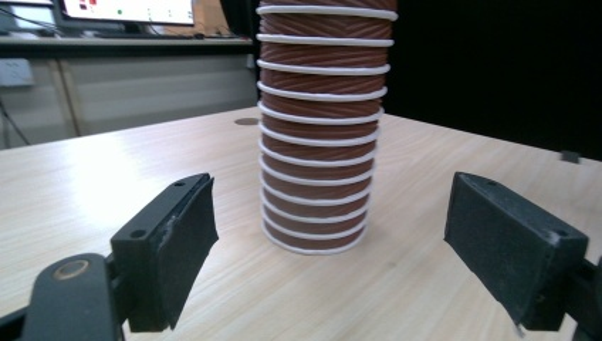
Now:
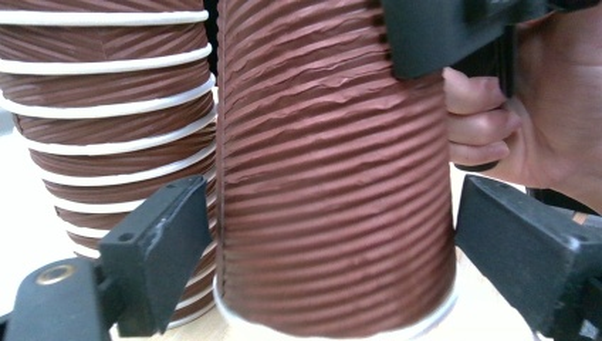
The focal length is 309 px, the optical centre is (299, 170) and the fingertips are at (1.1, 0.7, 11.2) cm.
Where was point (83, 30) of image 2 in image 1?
[338, 17]
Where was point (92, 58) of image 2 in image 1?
[338, 35]
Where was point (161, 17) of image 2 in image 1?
[379, 13]
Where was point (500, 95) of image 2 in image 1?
out of view
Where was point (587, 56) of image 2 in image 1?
out of view
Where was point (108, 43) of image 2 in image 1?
[349, 26]
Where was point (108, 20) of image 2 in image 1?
[354, 12]
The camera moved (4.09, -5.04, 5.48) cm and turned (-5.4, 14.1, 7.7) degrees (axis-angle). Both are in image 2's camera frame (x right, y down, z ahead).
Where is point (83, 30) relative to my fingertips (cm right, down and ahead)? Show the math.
In image 1: (338, 17)
Lens distortion: small
Without the rotation = (338, 17) rotated by (5.4, -14.1, -7.7) degrees = (237, -21)
Disparity in x = 237 - 83 = 154 px
Pixels from centre = 237 - 299 = -62 px
Depth = (focal length * move right - pixels from centre * move ahead) / disparity = (309 * 4.09 - (-62) * 5.48) / 154 = (1263.81 - (-339.76)) / 154 = 1603.57 / 154 = 10.4 cm
Right of the camera ≈ -7.4 cm
Down from the camera ≈ -4.8 cm
Offset = (right, down, depth) - fingertips = (-7.4, -4.8, 10.4) - (1.1, 0.7, 11.2) = (-8.5, -5.5, -0.8) cm
Would the fingertips close on that exact spot? no
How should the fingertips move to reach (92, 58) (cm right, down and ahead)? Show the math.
In image 1: (338, 35)
Lens distortion: small
Without the rotation = (338, 35) rotated by (5.4, -14.1, -7.7) degrees = (240, -1)
Disparity in x = 240 - 92 = 148 px
Pixels from centre = 240 - 299 = -59 px
Depth = (focal length * move right - pixels from centre * move ahead) / disparity = (309 * 4.09 - (-59) * 5.48) / 148 = (1263.81 - (-323.32)) / 148 = 1587.13 / 148 = 10.7 cm
Right of the camera = (x - centre x) * depth / focal length = (92 - 299) * 10.7 / 309 = -7.2 cm
Down from the camera = (y - centre y) * depth / focal length = (58 - 170) * 10.7 / 309 = -3.9 cm
Offset = (right, down, depth) - fingertips = (-7.2, -3.9, 10.7) - (1.1, 0.7, 11.2) = (-8.3, -4.6, -0.5) cm
Would the fingertips close on that exact spot? no
